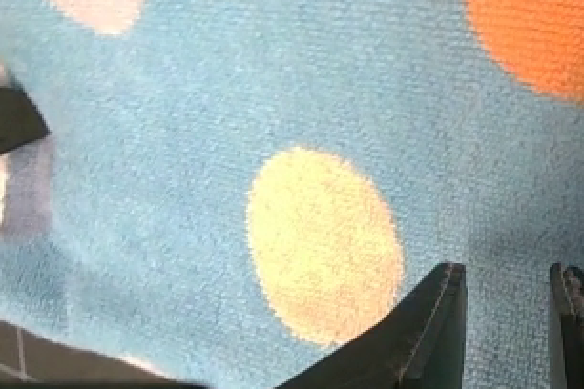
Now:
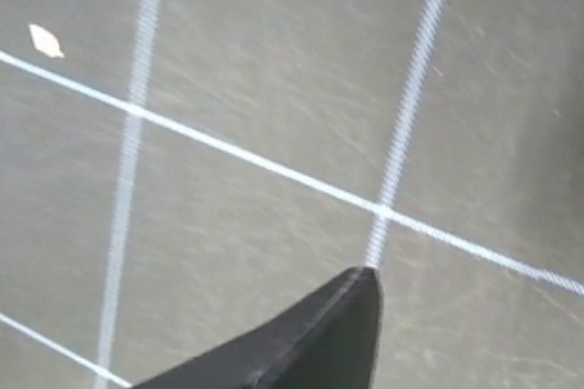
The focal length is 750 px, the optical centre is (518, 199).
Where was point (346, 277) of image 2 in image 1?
on the gripper
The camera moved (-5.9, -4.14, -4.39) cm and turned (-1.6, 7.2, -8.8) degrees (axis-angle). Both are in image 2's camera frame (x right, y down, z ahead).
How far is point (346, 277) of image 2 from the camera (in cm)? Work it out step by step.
In image 1: it moves with the camera, so can't triangulate
Estimated depth ≈ 13.4 cm
